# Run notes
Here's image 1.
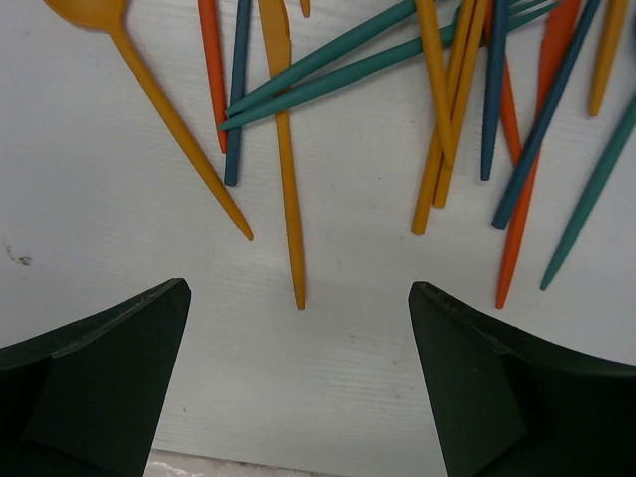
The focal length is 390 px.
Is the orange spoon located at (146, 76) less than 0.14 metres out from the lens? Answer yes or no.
no

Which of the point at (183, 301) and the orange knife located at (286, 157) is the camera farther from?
the orange knife located at (286, 157)

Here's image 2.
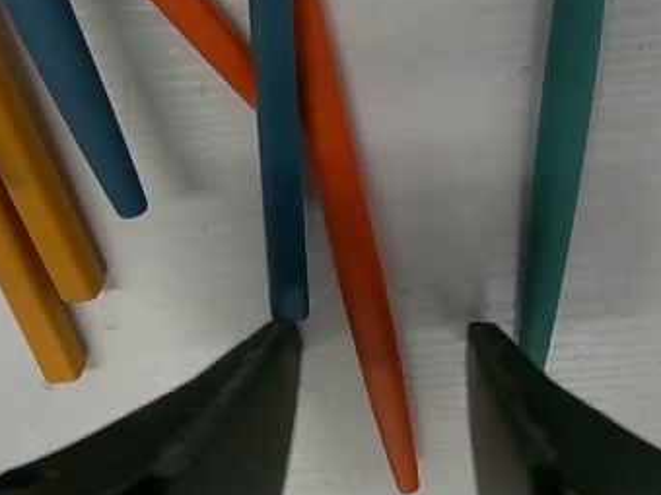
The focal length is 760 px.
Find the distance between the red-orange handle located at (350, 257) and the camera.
0.135 metres

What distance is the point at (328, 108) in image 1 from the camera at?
0.215 metres

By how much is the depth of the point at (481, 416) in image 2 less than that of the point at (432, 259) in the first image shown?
0.127 metres

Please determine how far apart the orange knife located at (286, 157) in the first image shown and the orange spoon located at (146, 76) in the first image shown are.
0.083 metres

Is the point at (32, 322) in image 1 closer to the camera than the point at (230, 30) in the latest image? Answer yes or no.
no

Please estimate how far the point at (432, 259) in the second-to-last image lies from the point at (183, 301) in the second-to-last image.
0.154 metres

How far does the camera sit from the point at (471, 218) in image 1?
0.235 metres

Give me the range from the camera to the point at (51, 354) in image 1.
0.076 metres

